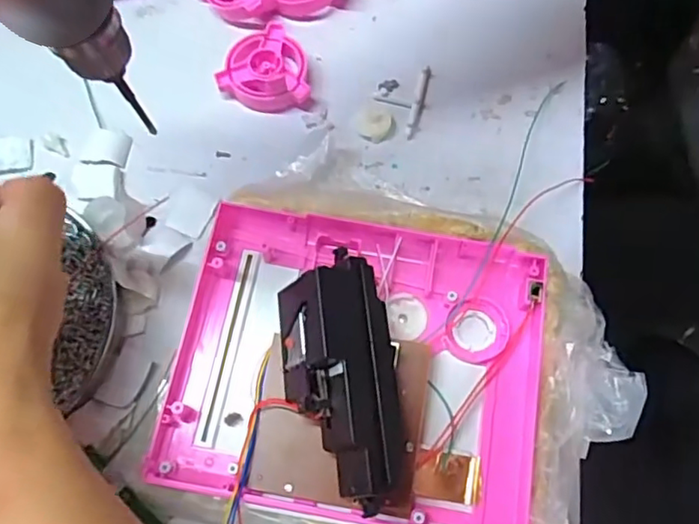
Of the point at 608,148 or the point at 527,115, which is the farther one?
the point at 608,148

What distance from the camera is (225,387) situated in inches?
11.07

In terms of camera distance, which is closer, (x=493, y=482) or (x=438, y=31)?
(x=493, y=482)

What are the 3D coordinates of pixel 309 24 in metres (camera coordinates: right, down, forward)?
(-0.026, -0.154, 0.385)

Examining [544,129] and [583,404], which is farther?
[544,129]

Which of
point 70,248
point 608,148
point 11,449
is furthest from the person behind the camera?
point 608,148

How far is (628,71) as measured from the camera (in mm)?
847

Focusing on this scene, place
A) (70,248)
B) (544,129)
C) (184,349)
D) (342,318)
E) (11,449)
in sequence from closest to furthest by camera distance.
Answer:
(11,449) → (342,318) → (184,349) → (70,248) → (544,129)

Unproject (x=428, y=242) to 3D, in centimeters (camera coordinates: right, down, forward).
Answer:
(3.9, -1.0, 29.5)

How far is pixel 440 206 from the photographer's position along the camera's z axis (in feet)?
1.131

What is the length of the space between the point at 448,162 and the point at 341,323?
0.482 ft

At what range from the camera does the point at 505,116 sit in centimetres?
36.4

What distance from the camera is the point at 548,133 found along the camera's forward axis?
359 millimetres

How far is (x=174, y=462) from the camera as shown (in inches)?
10.33

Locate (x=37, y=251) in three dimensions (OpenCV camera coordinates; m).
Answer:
(-0.115, -0.004, 0.224)

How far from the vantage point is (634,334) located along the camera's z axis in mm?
367

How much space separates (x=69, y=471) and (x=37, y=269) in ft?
0.257

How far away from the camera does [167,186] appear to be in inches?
13.68

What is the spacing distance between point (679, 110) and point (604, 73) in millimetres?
124

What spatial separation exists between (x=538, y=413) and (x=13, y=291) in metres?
0.219

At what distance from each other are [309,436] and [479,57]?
10.16 inches

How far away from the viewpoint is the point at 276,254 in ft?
0.981

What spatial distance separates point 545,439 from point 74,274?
24.9 cm
